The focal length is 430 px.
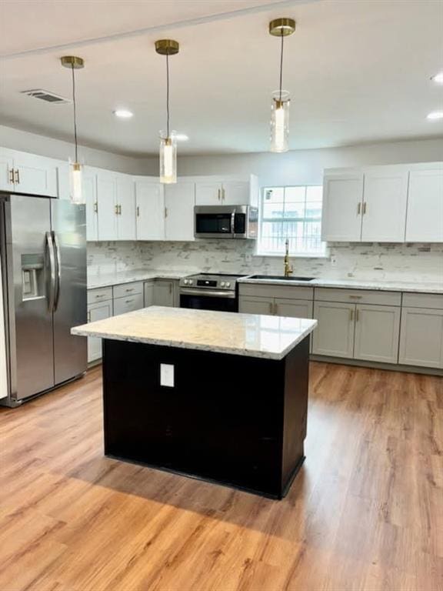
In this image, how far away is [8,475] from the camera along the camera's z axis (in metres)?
2.64

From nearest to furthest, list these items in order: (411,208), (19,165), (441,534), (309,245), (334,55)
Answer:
(441,534) → (334,55) → (19,165) → (411,208) → (309,245)

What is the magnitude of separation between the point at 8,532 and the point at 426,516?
2.14 m

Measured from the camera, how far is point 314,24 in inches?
85.5

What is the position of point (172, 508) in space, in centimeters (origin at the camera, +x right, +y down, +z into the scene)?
(-26, 115, 234)

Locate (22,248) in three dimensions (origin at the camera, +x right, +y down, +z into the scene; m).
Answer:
(-1.65, -0.39, 3.58)

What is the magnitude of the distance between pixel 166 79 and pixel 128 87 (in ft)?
1.13

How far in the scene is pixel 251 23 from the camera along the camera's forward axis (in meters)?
2.16

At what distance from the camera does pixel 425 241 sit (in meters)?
4.68

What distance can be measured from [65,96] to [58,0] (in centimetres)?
148

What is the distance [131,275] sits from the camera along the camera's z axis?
5797 millimetres

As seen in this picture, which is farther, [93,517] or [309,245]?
[309,245]

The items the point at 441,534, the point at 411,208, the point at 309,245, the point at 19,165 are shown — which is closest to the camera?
the point at 441,534

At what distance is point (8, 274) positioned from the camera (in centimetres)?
352

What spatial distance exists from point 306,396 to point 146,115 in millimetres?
2815

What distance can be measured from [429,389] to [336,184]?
2.43 m

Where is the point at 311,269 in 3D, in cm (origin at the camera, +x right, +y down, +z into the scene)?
(116, -33, 553)

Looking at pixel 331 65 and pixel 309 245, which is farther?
pixel 309 245

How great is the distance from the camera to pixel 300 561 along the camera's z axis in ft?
6.40

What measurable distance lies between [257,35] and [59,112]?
87.4 inches

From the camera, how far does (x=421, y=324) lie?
14.7 ft

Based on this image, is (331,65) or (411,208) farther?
(411,208)

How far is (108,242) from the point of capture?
580 cm
